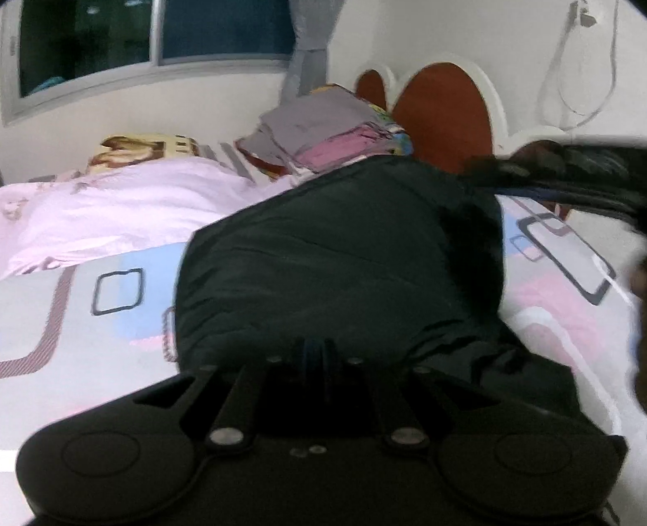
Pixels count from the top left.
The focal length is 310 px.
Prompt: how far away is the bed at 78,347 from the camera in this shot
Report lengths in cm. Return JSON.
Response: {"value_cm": 23.1}

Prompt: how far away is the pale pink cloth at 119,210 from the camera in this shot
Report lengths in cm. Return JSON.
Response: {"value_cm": 45.4}

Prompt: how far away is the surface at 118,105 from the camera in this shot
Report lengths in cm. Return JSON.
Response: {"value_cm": 110.0}

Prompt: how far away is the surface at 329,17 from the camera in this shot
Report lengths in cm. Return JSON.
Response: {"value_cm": 124.8}

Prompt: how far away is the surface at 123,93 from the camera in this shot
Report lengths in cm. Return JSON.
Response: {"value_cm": 108.4}

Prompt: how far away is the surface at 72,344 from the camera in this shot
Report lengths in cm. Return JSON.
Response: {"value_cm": 23.0}

